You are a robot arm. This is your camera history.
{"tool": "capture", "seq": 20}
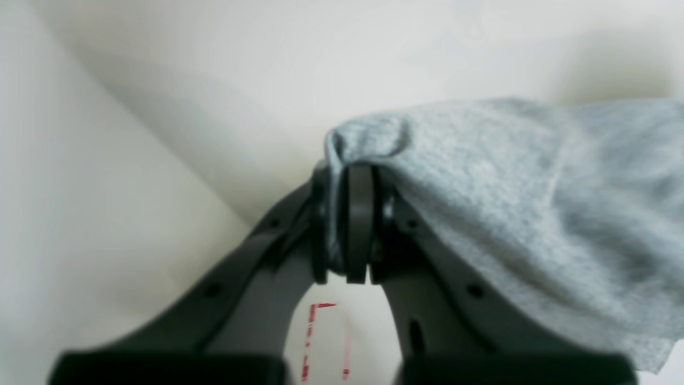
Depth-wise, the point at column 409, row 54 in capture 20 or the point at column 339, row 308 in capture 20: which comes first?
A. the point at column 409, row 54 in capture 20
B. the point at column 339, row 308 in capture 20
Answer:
A. the point at column 409, row 54 in capture 20
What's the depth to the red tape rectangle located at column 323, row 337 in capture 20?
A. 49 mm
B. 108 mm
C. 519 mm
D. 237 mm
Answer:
C. 519 mm
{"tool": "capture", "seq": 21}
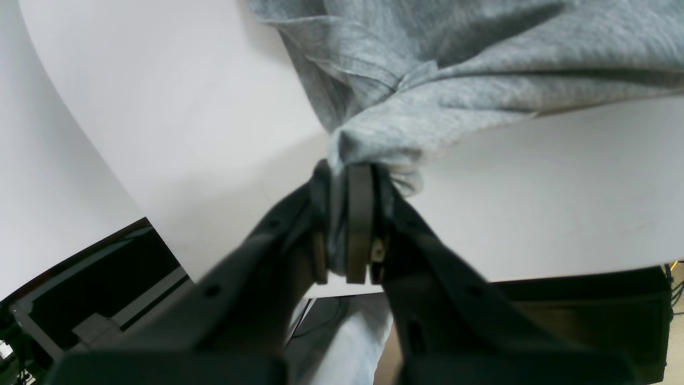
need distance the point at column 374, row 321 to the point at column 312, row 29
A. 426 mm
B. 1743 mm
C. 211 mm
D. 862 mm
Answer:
D. 862 mm
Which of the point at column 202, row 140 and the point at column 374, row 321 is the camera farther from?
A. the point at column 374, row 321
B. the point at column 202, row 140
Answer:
A. the point at column 374, row 321
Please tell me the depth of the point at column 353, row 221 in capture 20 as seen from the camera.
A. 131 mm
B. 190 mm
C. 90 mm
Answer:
C. 90 mm
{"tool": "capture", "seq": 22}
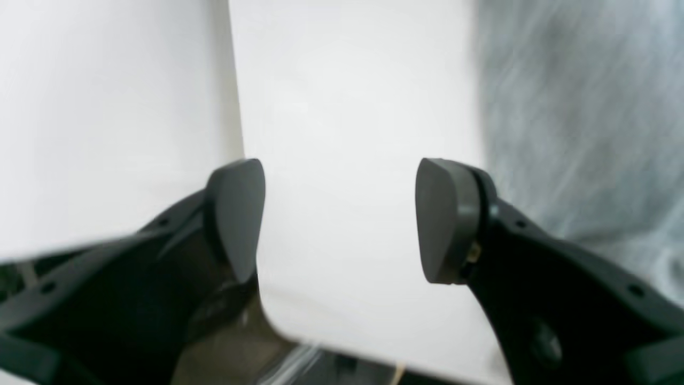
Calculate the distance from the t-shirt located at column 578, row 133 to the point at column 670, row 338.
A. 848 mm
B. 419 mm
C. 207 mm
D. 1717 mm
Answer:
C. 207 mm
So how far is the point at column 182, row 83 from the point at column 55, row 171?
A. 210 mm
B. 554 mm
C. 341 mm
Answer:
A. 210 mm
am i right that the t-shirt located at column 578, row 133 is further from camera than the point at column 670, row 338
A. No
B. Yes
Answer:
B. Yes
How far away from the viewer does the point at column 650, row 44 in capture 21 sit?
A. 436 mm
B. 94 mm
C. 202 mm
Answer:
B. 94 mm
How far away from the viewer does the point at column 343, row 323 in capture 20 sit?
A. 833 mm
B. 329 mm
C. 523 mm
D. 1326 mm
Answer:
C. 523 mm
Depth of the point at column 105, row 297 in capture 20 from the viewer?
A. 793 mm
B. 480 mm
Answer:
B. 480 mm
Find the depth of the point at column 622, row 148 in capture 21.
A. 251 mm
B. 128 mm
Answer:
B. 128 mm
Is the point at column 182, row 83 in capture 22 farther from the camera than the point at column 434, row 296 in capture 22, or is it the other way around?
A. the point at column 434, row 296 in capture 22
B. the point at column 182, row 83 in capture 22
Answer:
B. the point at column 182, row 83 in capture 22
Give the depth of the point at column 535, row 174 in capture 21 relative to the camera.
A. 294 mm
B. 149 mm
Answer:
B. 149 mm
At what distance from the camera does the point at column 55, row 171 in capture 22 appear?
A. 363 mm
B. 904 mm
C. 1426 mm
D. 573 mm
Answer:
A. 363 mm
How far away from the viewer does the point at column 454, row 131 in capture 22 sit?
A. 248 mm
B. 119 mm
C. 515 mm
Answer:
A. 248 mm
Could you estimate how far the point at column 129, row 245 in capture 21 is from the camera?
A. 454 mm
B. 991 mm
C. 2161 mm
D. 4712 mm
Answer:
B. 991 mm
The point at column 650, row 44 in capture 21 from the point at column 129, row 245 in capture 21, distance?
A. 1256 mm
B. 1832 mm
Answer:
A. 1256 mm
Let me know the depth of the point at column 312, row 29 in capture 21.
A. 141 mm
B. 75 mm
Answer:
A. 141 mm
